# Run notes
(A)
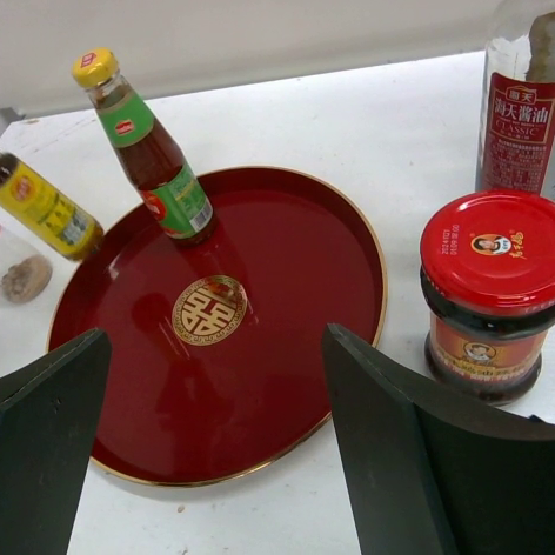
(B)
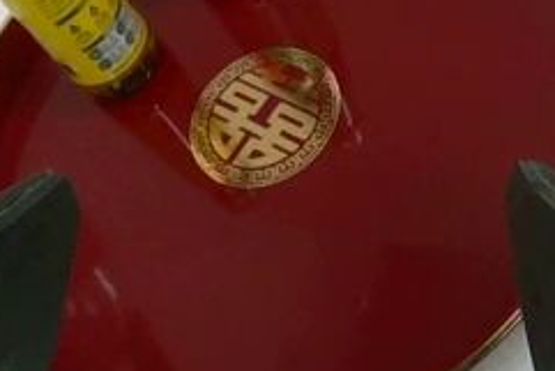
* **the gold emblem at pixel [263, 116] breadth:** 0.069 m.
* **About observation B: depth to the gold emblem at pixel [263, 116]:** 0.396 m.
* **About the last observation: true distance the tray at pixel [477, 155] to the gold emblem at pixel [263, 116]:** 0.098 m.
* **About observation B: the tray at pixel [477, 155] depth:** 0.351 m.
